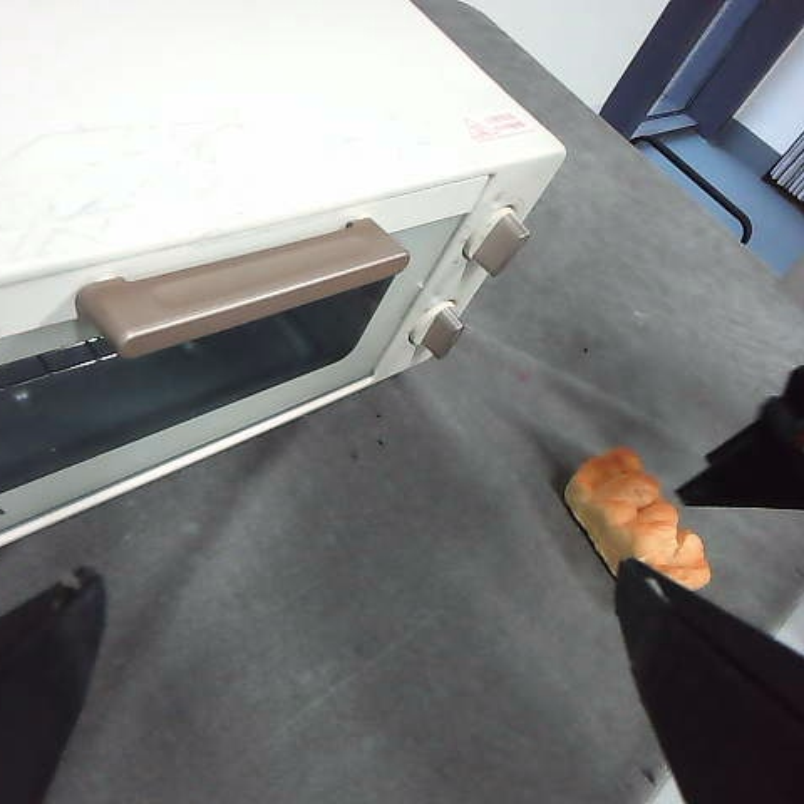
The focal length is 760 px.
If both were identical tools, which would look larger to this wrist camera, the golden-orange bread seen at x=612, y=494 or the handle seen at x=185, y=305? the handle
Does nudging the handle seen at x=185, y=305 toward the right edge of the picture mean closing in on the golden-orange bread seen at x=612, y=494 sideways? yes
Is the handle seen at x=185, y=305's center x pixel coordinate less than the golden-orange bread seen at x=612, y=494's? yes
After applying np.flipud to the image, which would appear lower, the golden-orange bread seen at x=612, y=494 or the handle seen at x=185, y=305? the handle
